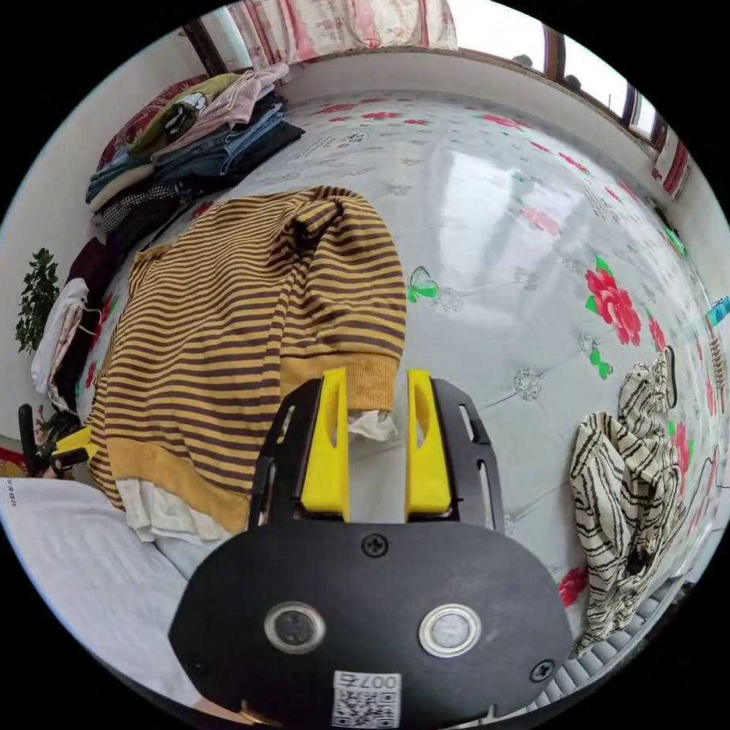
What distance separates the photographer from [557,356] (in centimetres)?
16.9

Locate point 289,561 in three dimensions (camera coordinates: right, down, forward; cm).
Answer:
(-1.8, 4.6, 3.8)

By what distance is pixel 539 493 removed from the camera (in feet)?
0.426

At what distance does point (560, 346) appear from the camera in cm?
17.2

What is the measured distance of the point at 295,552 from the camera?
40 millimetres

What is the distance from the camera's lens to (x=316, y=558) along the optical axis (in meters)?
0.039

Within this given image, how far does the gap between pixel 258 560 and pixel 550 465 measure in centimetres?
21.3

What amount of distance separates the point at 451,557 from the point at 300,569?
3.6 cm

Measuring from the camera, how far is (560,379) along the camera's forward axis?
0.160m

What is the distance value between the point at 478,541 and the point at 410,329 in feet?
0.555

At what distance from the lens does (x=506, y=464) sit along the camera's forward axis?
142mm

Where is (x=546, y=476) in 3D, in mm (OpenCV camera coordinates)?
(154, 92, 133)

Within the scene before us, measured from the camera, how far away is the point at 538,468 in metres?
0.137

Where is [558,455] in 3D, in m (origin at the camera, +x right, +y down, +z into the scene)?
(0.169, 0.076, 0.136)

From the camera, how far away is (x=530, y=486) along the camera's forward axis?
133 millimetres
